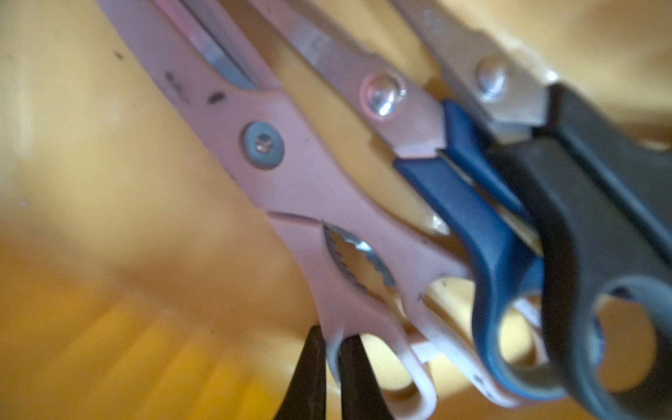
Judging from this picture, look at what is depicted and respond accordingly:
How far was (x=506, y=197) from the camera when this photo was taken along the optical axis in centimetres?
6.1

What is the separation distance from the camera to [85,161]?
8.2 cm

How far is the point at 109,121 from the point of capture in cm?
7.6

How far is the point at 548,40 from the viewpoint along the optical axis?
0.057 metres

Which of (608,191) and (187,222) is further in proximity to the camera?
(187,222)

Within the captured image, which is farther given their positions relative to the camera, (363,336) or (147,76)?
(363,336)

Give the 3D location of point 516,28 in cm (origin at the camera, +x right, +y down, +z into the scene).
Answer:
(4.5, -4.0, 5.7)

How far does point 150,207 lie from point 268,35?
0.069 meters

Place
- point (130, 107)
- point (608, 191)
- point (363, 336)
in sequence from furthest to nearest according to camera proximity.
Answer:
point (363, 336) > point (130, 107) > point (608, 191)

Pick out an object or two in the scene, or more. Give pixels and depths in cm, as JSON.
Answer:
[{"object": "shallow yellow plastic box", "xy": [91, 181], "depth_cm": 8.5}]

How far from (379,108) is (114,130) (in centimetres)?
8.4

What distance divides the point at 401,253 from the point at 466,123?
3.8 centimetres

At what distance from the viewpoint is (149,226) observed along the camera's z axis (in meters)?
0.089

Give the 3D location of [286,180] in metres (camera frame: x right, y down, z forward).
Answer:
(-0.013, -0.008, 0.070)

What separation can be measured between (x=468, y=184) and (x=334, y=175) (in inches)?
1.44

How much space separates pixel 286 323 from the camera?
9.9 cm

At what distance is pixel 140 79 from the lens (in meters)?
0.070

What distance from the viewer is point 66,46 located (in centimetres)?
6.9
